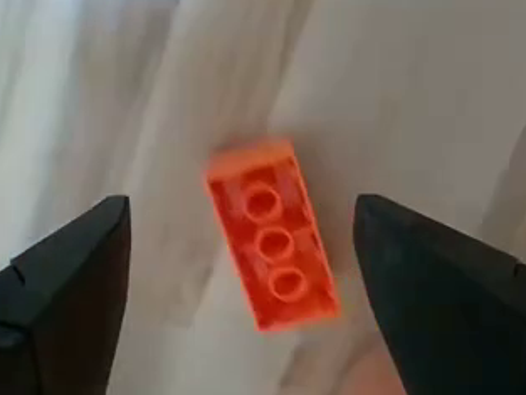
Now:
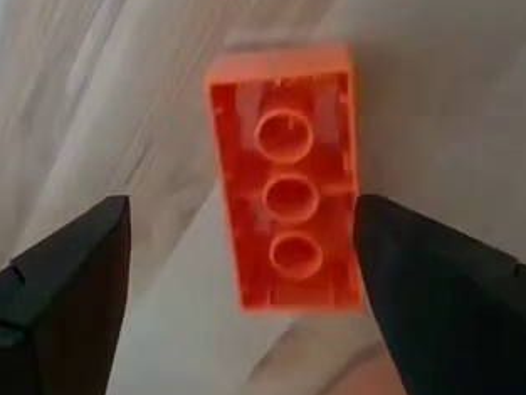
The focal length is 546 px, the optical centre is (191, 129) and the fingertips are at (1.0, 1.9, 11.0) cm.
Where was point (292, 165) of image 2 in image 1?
[271, 222]
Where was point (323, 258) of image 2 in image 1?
[307, 281]
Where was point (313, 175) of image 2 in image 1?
[286, 226]
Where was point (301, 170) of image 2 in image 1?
[278, 224]
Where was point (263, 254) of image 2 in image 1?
[265, 288]
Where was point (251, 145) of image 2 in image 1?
[241, 215]
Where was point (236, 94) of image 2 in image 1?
[226, 184]
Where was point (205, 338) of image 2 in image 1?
[236, 366]
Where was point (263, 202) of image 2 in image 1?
[257, 252]
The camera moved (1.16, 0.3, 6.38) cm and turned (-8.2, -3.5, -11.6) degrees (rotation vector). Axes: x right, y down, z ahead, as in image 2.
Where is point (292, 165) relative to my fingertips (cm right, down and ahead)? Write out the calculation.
In image 1: (271, 222)
Lens distortion: small
Corrected for the turn = (271, 222) rotated by (8.2, 3.5, 11.6) degrees = (291, 161)
Parallax in y = 161 - 165 = -4 px, too small to triangulate
Depth ≈ 12.6 cm
Right of the camera = (x - centre x) * depth / focal length = (292 - 191) * 12.6 / 546 = 2.3 cm
Down from the camera = (y - centre y) * depth / focal length = (165 - 129) * 12.6 / 546 = 0.8 cm
From the fingertips = (right, down, depth) - fingertips = (2.3, 0.8, 12.6) - (1.0, 1.9, 11.0) = (1.3, -1.1, 1.6) cm
Is that point where the fingertips would close? no
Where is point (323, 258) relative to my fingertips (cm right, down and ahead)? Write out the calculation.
In image 1: (307, 281)
Lens distortion: small
Corrected for the turn = (307, 281) rotated by (8.2, 3.5, 11.6) degrees = (313, 224)
Parallax in y = 224 - 258 = -34 px
Pixels from centre = 224 - 129 = 95 px
Depth = (focal length * move down - pixels from centre * move ahead) / parallax = (546 * 0.3 - 95 * 6.38) / (-34) = (163.8 - 606.1) / (-34) = -442.3 / (-34) = 13.0 cm
Right of the camera = (x - centre x) * depth / focal length = (323 - 191) * 13.0 / 546 = 3.1 cm
Down from the camera = (y - centre y) * depth / focal length = (258 - 129) * 13.0 / 546 = 3.1 cm
From the fingertips = (right, down, depth) - fingertips = (3.1, 3.1, 13.0) - (1.0, 1.9, 11.0) = (2.1, 1.2, 2.0) cm
Is that point where the fingertips would close? no
